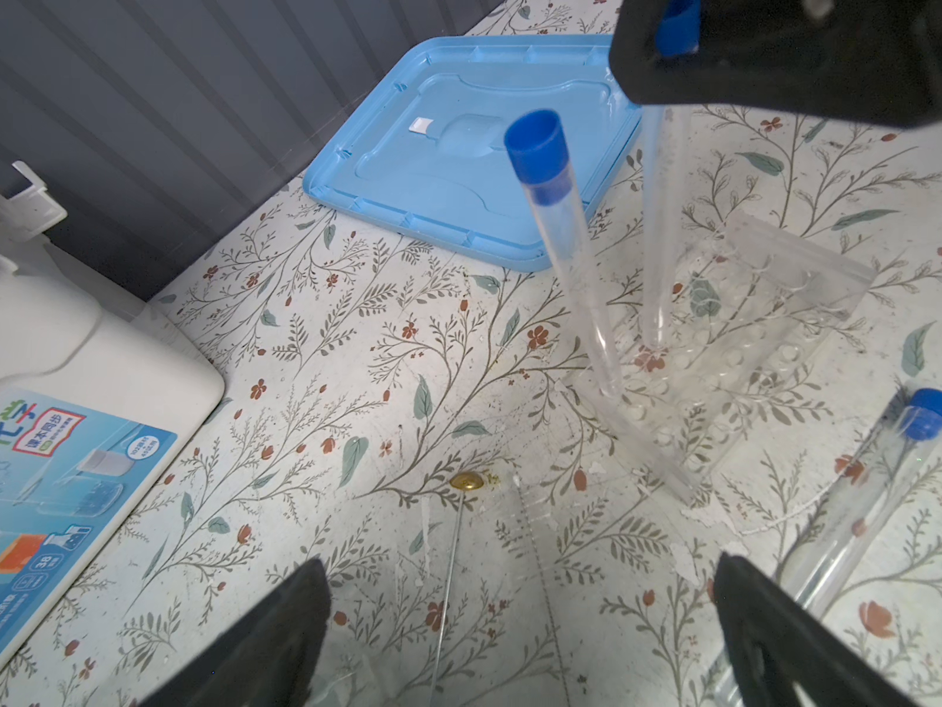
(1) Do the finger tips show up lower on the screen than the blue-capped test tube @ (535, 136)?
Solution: Yes.
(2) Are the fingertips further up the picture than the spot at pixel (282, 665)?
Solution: Yes.
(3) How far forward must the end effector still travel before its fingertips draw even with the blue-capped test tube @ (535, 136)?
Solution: Close to 5.1 centimeters.
